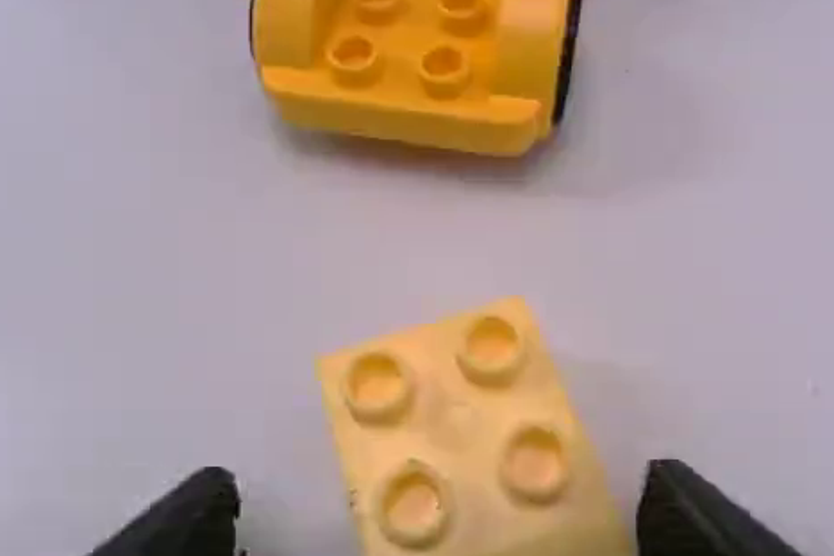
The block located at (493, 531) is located 0.013 m from the end effector's fingertips.
